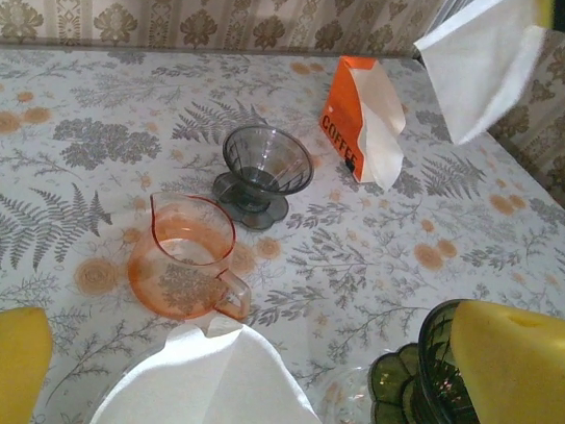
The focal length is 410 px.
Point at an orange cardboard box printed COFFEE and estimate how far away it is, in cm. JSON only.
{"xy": [362, 121], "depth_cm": 54.0}
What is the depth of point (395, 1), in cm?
82.9
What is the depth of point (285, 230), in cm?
49.3
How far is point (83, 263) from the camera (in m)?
0.399
